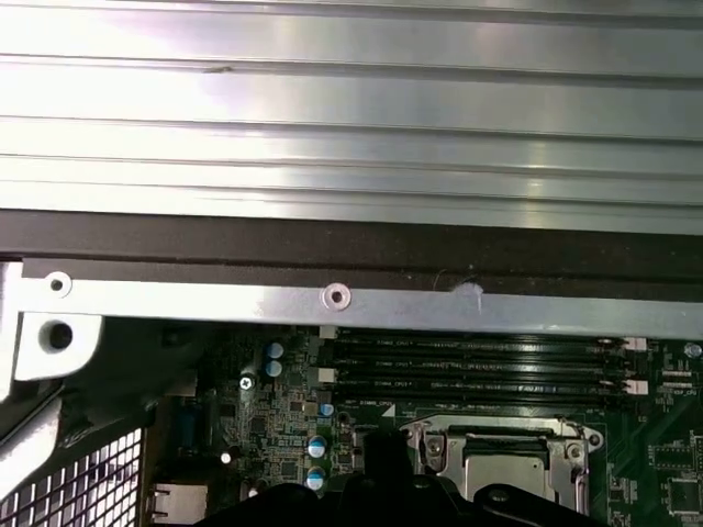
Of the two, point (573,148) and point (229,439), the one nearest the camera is point (229,439).
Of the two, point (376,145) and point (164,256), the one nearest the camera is point (164,256).
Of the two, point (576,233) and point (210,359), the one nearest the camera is point (576,233).
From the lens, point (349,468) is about 21.5 centimetres away.
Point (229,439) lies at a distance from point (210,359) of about 4.1 centimetres.
